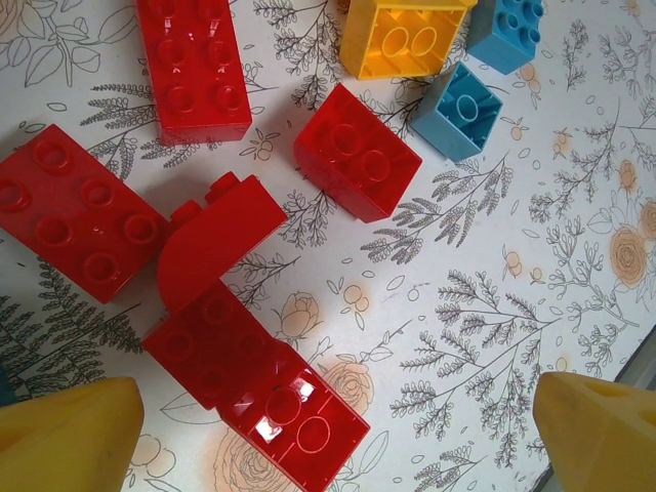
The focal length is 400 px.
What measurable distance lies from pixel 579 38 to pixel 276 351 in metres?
0.28

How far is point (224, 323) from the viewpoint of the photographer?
13.2 centimetres

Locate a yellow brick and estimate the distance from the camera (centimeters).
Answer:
(405,40), 17.3 centimeters

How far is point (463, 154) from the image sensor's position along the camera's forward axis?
7.55 inches

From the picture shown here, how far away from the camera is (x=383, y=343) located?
0.593 ft

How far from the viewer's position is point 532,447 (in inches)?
8.38

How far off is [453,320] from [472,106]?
104mm

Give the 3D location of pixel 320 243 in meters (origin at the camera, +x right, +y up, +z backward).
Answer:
(-0.005, 0.001, -0.172)

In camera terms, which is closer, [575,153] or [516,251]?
[516,251]

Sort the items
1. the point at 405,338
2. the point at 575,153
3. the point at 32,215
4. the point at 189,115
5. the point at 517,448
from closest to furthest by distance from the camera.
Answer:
the point at 32,215
the point at 189,115
the point at 405,338
the point at 517,448
the point at 575,153

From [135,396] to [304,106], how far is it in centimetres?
13.2

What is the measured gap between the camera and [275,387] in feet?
0.45

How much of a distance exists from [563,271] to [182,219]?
216 mm

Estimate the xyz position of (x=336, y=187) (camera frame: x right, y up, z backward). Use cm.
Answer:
(0.2, 2.4, -16.1)

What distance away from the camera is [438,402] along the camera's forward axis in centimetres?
19.0

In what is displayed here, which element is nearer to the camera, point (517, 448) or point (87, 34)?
point (87, 34)

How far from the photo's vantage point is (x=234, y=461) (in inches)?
5.89

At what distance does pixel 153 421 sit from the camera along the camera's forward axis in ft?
0.46
